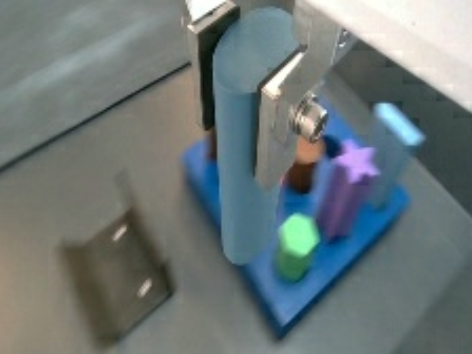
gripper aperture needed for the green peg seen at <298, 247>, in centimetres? ~3.8 cm
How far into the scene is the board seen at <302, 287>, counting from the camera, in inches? ~15.4 in
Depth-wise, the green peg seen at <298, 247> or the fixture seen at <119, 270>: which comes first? the green peg
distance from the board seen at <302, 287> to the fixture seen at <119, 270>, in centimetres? ~24.1 cm
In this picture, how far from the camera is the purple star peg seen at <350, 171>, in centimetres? ~33.7 cm
